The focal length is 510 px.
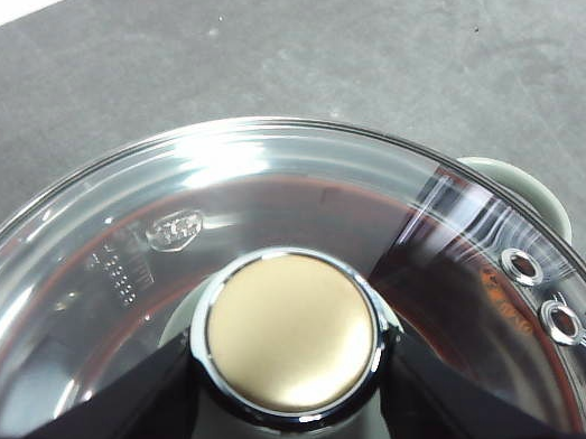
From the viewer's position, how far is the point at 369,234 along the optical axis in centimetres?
21.6

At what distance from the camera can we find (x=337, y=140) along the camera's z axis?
0.226 m

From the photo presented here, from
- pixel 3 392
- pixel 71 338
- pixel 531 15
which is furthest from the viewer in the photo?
pixel 531 15

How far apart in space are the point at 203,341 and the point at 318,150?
0.132 metres

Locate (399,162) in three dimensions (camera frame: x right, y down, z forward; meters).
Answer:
(0.046, -0.024, 0.219)

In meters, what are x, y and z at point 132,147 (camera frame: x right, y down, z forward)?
(-0.068, -0.031, 0.217)

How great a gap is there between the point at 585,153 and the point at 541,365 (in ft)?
0.970

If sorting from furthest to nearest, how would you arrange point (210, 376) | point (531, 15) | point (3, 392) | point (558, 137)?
point (531, 15)
point (558, 137)
point (3, 392)
point (210, 376)

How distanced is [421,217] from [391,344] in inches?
4.12

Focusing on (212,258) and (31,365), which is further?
(212,258)

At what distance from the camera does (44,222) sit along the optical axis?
7.81 inches

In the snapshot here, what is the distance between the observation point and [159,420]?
0.094m

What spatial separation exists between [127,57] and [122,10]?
0.067 m

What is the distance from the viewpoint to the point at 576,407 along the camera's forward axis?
7.01 inches

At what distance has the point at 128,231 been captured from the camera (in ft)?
0.687

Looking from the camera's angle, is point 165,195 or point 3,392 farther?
point 165,195

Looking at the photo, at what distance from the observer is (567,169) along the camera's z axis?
409mm

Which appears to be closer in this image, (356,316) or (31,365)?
(356,316)

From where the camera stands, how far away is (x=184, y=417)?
108 mm

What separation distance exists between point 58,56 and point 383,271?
370 mm

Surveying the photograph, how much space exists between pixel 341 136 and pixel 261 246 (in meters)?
0.061

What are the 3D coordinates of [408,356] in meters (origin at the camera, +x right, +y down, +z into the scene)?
(0.024, 0.029, 0.107)

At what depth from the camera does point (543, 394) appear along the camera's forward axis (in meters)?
0.184
